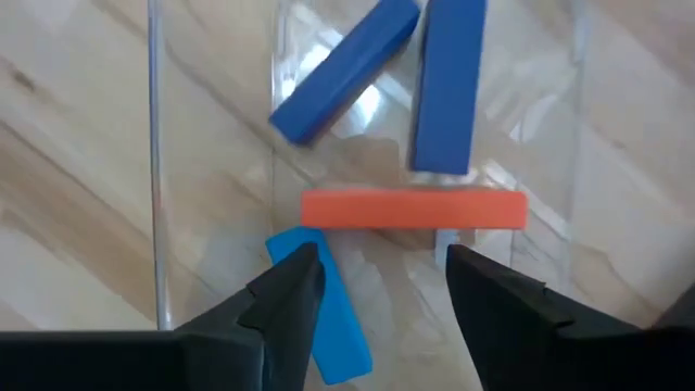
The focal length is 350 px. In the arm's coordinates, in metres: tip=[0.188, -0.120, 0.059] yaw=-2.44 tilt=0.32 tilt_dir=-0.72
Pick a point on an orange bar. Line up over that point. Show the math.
Orange bar: at (413, 209)
Going straight down, the gripper lands at: (380, 228)
Offset right in the picture ≈ 0.011 m
Offset up in the picture ≈ 0.013 m
Picture right, in the arm's axes = (cos(yaw), sin(yaw)) = (cos(-2.44), sin(-2.44)) = (-0.764, -0.645)
Picture up, in the arm's axes = (-sin(yaw), cos(yaw)) = (0.645, -0.764)
Move = offset right × picture right + offset up × picture up = 0.011 × (-0.764, -0.645) + 0.013 × (0.645, -0.764) = (0.000, -0.017) m
Goal = tip + move = (0.188, -0.120) + (0.000, -0.017) = (0.188, -0.137) m
Length of the move = √(0.000² + (-0.017)²) = 0.017 m
Lined up before the move (within 0.02 m)? 0.017 < 0.02, so yes
